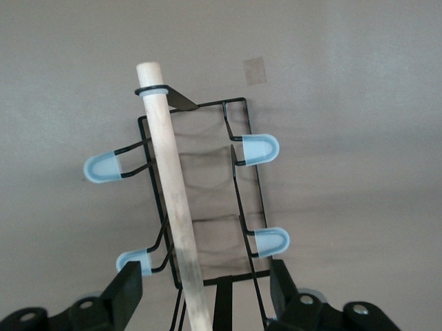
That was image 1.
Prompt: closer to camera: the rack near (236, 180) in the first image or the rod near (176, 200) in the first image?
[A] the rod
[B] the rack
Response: [A] the rod

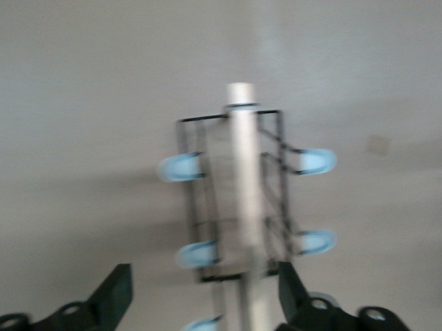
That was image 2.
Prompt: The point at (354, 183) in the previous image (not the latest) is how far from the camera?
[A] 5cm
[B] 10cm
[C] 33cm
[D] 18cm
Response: [C] 33cm

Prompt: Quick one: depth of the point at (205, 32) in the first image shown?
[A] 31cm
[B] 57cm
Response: [A] 31cm

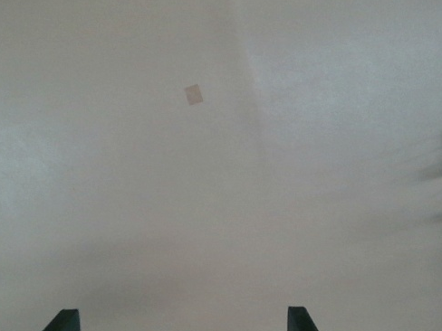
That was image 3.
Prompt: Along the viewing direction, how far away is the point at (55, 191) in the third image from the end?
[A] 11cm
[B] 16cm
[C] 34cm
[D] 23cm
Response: [C] 34cm

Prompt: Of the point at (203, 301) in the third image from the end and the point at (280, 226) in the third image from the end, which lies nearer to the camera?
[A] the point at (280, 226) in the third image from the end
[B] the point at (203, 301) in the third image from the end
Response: [B] the point at (203, 301) in the third image from the end

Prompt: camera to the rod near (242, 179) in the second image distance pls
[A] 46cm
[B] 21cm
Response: [B] 21cm

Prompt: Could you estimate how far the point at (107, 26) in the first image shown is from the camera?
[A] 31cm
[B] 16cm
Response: [A] 31cm

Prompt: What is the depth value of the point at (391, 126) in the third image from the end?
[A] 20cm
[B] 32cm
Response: [B] 32cm

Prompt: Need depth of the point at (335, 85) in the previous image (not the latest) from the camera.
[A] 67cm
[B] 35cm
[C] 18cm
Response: [B] 35cm

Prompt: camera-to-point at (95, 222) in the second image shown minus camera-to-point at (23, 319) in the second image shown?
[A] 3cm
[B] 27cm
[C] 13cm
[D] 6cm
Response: [B] 27cm

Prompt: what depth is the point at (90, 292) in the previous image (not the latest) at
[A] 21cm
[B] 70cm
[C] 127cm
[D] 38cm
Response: [D] 38cm

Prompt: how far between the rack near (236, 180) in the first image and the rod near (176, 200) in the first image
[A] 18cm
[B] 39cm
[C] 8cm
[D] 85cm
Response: [A] 18cm

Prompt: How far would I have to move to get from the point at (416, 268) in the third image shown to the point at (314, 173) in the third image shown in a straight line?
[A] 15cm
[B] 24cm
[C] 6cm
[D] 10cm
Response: [B] 24cm

